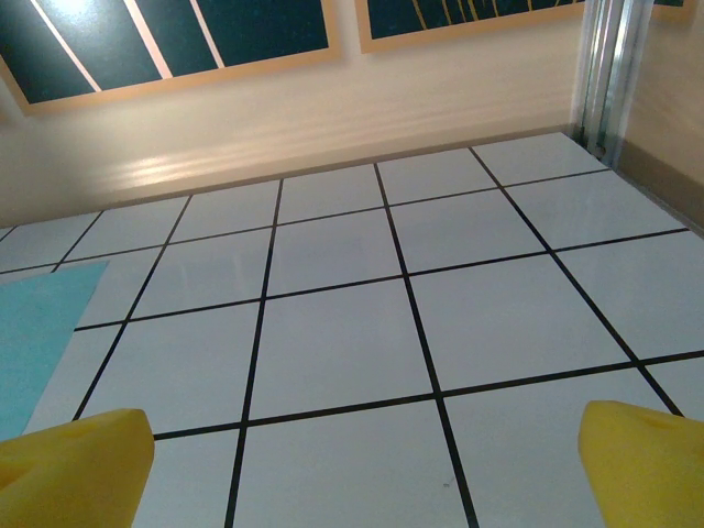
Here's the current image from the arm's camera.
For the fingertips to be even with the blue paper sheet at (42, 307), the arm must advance 8.7 inches.
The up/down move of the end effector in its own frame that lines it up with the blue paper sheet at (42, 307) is 4.2 inches down.
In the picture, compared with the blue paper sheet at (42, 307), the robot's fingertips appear lower.
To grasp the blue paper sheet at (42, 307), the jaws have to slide left.
